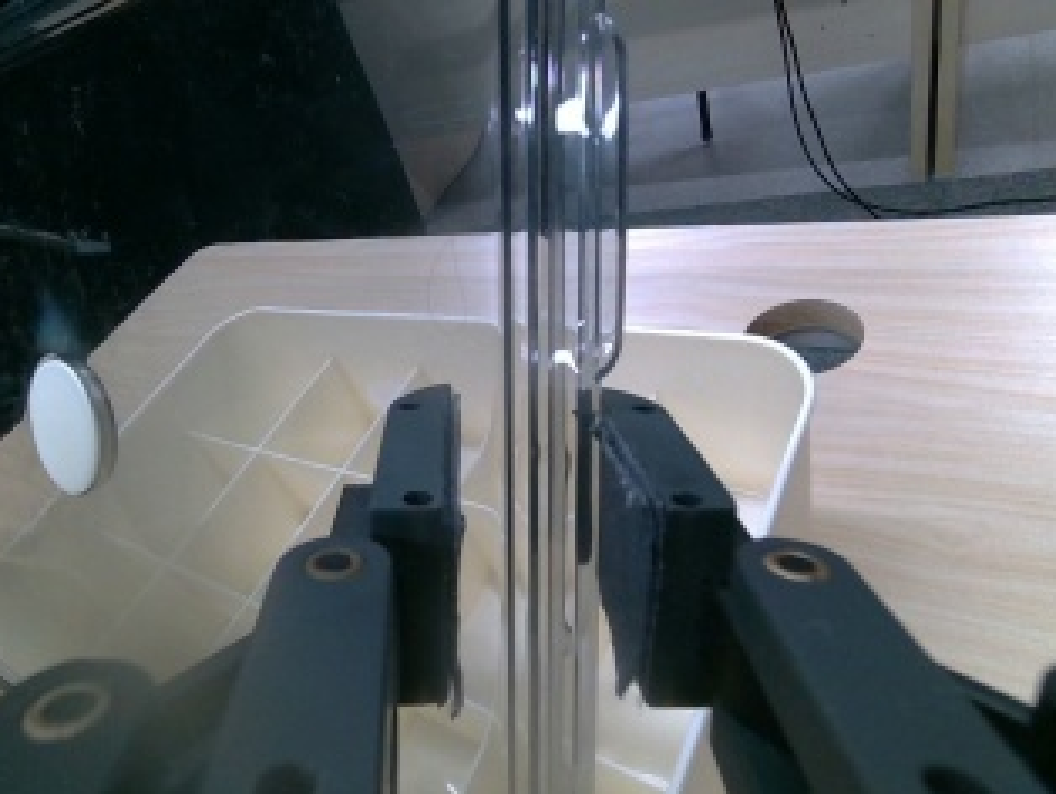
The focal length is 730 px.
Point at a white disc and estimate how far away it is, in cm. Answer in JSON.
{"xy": [68, 408], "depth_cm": 23.4}
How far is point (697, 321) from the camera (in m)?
0.354
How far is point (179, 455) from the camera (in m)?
0.213
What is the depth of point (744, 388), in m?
0.241
